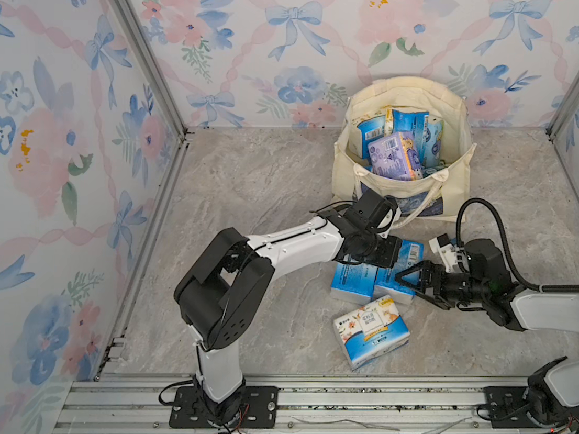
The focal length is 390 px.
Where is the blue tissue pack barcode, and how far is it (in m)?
(403, 122), 0.904 m
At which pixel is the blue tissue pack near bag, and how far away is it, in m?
(372, 129), 0.955 m
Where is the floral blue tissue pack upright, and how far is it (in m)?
(433, 127), 0.963 m
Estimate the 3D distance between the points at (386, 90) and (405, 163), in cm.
23.1
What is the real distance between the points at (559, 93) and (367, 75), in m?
0.58
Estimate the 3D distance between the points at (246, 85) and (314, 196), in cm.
38.4
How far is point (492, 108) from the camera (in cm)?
123.2
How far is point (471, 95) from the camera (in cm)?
118.5
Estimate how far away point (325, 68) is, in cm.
110.5
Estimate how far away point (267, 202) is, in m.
1.07
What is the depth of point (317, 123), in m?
1.26
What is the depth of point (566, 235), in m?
1.01
